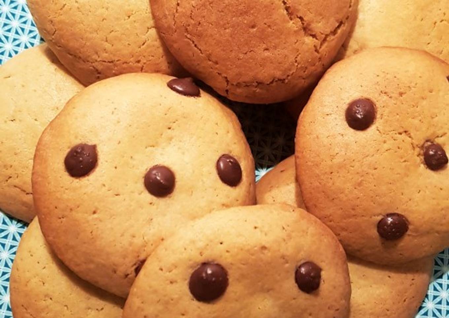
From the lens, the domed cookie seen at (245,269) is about 24.1 centimeters away.
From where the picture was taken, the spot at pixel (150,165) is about 25.5 centimeters away.
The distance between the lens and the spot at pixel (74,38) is 27.4 centimeters.
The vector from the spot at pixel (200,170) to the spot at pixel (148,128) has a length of 2.2 centimeters.
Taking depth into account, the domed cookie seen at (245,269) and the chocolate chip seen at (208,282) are 1.2 centimeters apart.
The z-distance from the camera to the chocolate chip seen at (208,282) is 23.6 centimeters.
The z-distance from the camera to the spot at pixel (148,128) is 25.9 centimeters.
